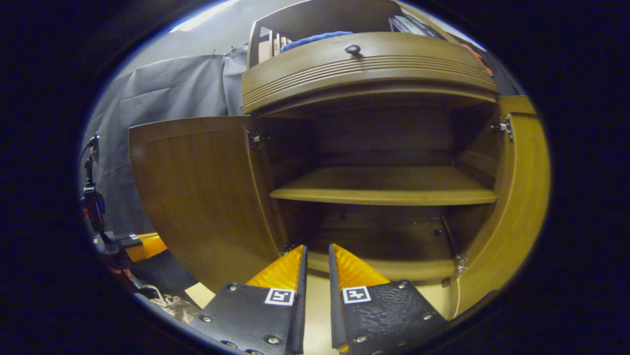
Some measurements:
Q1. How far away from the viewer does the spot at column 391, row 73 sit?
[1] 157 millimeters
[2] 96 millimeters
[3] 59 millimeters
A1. [1] 157 millimeters

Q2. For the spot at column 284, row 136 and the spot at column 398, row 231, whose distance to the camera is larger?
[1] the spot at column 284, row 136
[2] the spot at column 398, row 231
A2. [2] the spot at column 398, row 231

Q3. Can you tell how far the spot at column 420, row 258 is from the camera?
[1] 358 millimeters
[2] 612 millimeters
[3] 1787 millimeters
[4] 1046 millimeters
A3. [1] 358 millimeters

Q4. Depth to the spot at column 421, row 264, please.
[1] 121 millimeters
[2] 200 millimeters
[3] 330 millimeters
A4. [3] 330 millimeters

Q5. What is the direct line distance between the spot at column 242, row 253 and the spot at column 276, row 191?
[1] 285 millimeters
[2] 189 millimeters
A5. [2] 189 millimeters

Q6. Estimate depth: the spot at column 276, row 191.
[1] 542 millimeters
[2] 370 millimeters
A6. [2] 370 millimeters

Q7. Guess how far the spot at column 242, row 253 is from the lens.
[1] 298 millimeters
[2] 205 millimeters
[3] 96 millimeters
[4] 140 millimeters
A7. [1] 298 millimeters

